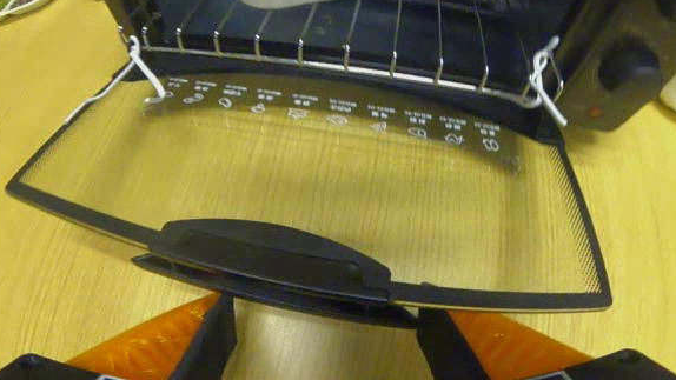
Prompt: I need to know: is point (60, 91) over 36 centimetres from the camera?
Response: Nope

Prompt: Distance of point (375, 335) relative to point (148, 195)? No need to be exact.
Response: Around 14 centimetres, point to point.

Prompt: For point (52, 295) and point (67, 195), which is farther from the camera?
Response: Point (67, 195) is further.

